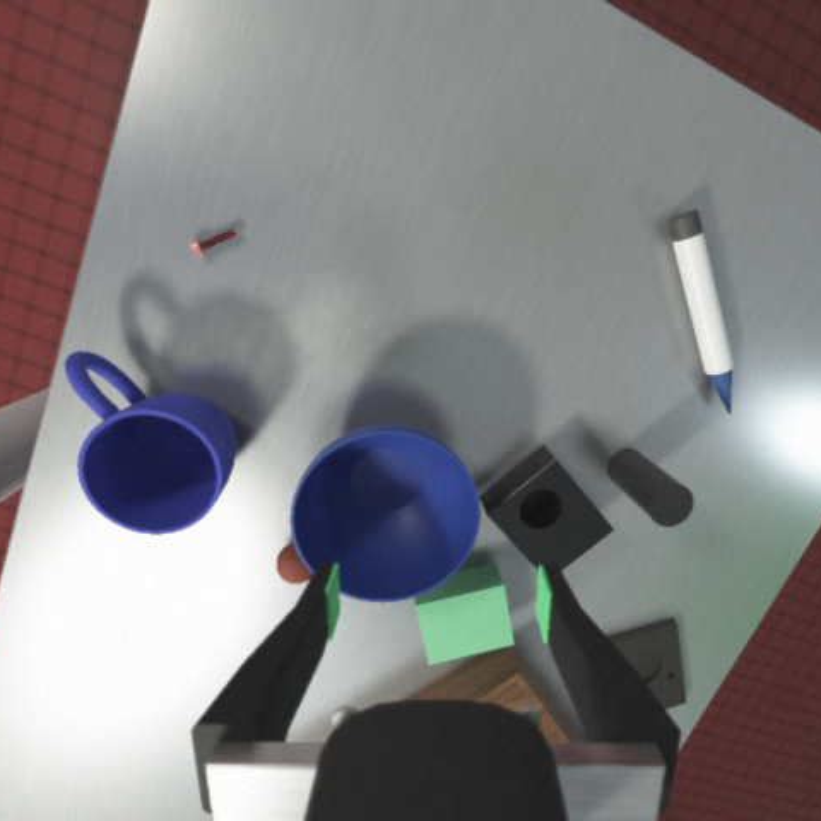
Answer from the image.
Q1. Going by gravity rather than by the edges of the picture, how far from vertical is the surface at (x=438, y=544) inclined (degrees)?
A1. 23 degrees.

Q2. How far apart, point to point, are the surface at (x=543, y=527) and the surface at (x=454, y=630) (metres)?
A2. 0.10 metres.

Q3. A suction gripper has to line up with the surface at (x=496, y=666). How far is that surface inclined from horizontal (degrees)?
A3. 90 degrees.

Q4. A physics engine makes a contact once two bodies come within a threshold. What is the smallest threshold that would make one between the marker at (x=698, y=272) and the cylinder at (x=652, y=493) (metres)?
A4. 0.07 metres.

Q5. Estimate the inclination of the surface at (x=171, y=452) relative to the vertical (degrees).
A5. 90 degrees.

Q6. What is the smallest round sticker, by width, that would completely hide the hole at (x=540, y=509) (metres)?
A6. 0.03 metres.

